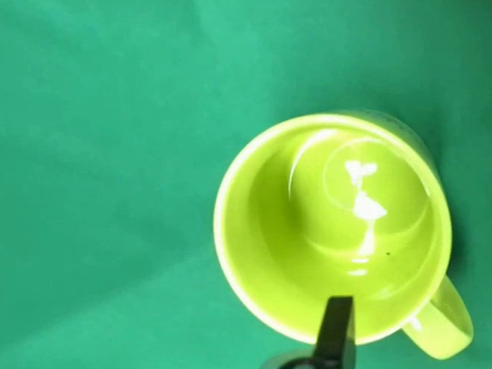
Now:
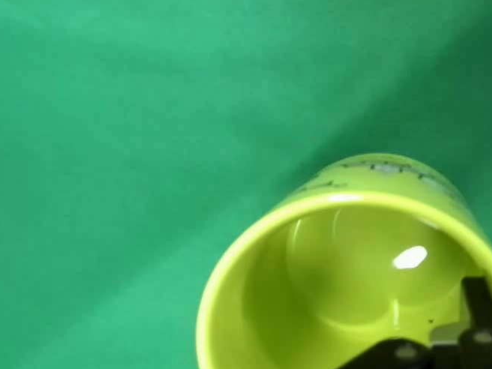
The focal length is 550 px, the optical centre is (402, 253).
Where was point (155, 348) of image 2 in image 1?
out of view
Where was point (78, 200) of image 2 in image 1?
[14, 257]
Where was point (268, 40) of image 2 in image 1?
[171, 169]
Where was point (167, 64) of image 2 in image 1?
[93, 173]
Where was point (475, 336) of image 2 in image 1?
on the gripper
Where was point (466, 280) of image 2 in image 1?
on the gripper
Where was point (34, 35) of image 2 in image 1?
out of view
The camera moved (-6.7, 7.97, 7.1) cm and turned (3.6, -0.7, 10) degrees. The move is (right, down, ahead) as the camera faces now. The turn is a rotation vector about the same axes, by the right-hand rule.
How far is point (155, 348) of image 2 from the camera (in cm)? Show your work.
Match in image 1: out of view, so can't triangulate
Estimated depth ~ 24.7 cm
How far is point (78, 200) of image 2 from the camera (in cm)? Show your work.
Match in image 1: (14, 257)
Lens distortion: small
Without the rotation = (14, 257) rotated by (-3.6, 0.7, -10) degrees = (31, 358)
Parallax in y = 358 - 200 = 158 px
Pixels from centre = 358 - 253 = 105 px
Depth = (focal length * move down - pixels from centre * move ahead) / parallax = (550 * 7.97 - 105 * 7.1) / 158 = (4383.5 - 745.5) / 158 = 3638 / 158 = 23.0 cm
